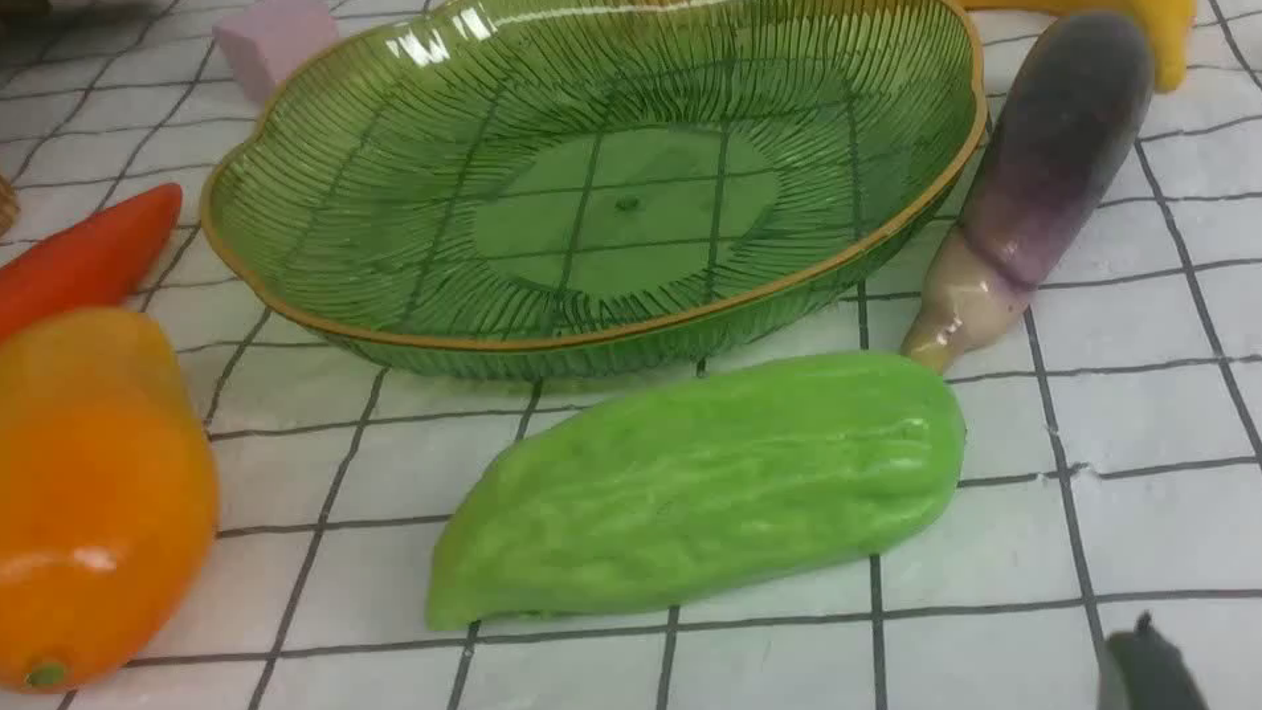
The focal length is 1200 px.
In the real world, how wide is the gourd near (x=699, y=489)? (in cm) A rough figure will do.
5 cm.
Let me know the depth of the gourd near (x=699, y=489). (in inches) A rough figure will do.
10 in.
